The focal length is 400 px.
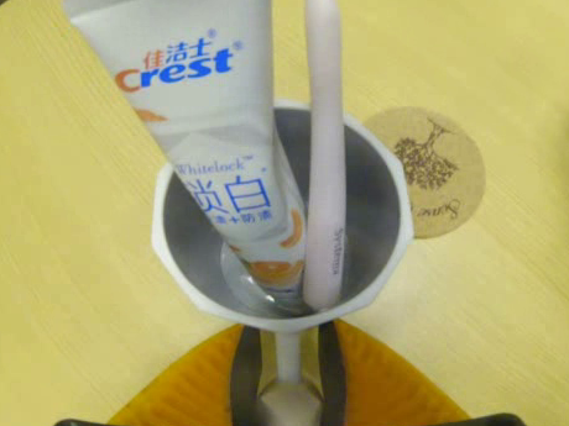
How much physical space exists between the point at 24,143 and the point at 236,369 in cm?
31.0

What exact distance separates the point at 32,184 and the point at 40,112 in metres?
0.081

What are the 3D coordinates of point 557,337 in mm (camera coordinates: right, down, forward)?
(181, 104, 206)

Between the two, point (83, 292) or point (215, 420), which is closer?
point (215, 420)

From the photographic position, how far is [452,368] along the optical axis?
0.209 m

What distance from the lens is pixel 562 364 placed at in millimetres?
198

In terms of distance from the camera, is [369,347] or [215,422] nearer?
[215,422]

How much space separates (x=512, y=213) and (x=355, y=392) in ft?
0.661

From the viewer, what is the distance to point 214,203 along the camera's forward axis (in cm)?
10.0

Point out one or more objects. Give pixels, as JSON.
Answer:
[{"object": "pink toothbrush", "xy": [324, 82]}, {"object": "toothpaste", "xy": [202, 82]}, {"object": "round cork coaster", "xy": [438, 162]}, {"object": "white cup", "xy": [376, 225]}]

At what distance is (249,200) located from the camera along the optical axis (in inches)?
3.97

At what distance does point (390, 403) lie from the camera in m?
0.091

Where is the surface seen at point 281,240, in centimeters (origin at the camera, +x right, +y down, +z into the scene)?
(-0.1, 0.9, 11.8)

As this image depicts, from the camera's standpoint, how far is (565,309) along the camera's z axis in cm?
21.2

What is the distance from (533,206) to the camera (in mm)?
237

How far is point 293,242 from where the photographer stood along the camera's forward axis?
0.401 ft

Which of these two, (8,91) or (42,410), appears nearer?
(42,410)

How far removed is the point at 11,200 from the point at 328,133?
0.999 feet
